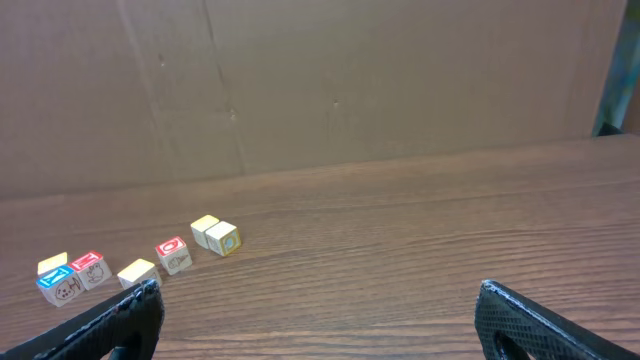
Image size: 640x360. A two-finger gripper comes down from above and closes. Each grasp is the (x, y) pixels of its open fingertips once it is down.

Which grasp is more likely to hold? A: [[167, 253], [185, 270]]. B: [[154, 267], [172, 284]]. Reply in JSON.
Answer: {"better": "A", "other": "blocked"}

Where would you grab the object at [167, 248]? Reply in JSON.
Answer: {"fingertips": [[156, 266], [197, 254]]}

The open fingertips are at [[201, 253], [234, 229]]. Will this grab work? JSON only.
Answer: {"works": true}

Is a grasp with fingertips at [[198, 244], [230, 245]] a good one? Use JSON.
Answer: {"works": false, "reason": "too_narrow"}

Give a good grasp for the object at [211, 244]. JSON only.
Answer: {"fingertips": [[191, 237], [240, 249]]}

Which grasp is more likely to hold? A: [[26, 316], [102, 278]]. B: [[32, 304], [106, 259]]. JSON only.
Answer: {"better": "B", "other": "finger_hits_object"}

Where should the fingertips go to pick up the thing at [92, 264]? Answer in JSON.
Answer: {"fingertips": [[36, 298], [110, 259]]}

